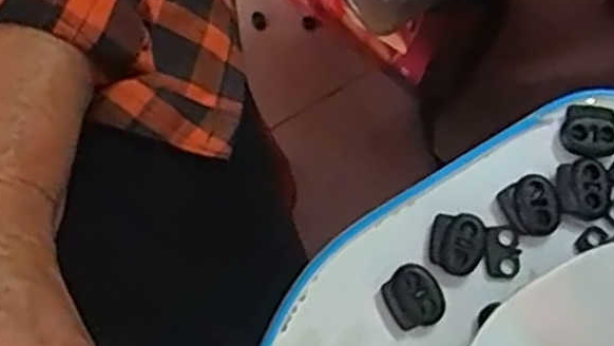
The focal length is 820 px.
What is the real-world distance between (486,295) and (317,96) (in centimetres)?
75.4

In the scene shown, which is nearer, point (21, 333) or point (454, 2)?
point (21, 333)

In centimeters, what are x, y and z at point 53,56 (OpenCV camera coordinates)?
(-9.0, -4.1, 29.2)

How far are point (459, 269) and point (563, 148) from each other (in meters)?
0.059

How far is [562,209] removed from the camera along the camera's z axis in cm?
28.8

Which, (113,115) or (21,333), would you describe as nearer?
(21,333)

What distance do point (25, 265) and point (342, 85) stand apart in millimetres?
784

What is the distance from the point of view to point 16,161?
0.879 ft

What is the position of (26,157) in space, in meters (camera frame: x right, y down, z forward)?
(-0.092, -0.005, 0.272)

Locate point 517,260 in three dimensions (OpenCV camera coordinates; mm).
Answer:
(74, 31, 289)

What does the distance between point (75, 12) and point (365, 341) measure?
156 millimetres

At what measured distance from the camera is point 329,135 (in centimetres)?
103.0

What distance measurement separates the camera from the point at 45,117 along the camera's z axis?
28.3cm

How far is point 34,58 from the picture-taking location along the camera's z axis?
0.941 feet

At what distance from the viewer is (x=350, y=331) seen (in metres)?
0.286

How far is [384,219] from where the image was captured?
29.3cm

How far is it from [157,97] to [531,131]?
7.66 inches

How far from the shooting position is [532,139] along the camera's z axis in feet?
0.982

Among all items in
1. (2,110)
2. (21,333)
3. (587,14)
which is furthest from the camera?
(587,14)

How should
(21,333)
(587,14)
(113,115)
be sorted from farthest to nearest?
(587,14)
(113,115)
(21,333)

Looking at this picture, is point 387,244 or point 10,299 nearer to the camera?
point 10,299

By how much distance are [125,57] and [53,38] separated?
0.038m

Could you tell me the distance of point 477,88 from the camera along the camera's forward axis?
1013mm
